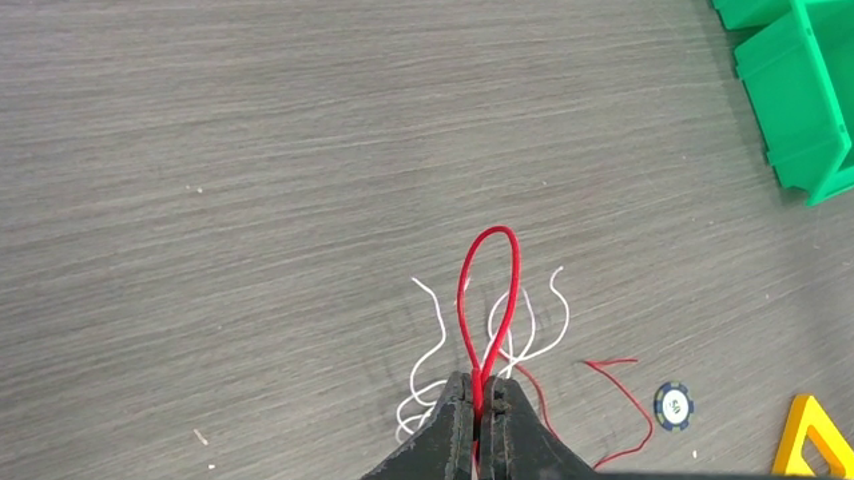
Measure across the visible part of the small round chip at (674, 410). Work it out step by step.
True span: about 4.0 cm
Endpoints: (674, 381), (674, 431)
Span in pixels = 431 - 381 = 50 px
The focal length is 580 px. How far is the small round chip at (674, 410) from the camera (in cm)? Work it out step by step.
Depth = focal length * true span / span in pixels = 580 * 4.0 / 50 = 46.4 cm
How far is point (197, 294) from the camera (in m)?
0.34
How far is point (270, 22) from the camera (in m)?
0.38
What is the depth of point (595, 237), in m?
0.47
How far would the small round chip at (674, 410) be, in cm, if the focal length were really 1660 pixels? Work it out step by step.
Depth = focal length * true span / span in pixels = 1660 * 4.0 / 50 = 132.8 cm
